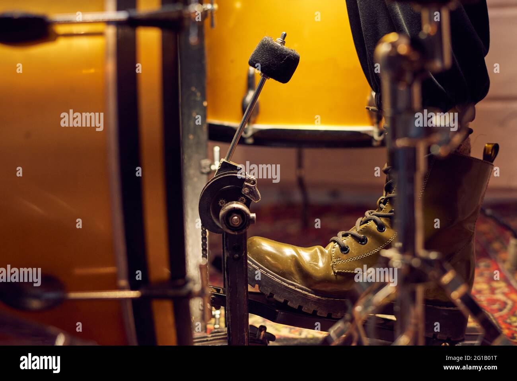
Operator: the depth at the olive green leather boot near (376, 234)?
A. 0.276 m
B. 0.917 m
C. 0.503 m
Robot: B. 0.917 m
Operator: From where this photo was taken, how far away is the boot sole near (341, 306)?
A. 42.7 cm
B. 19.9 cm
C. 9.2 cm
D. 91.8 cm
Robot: D. 91.8 cm
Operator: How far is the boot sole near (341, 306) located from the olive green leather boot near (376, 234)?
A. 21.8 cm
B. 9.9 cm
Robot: B. 9.9 cm
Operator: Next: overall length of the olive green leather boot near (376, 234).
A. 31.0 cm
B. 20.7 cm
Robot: A. 31.0 cm
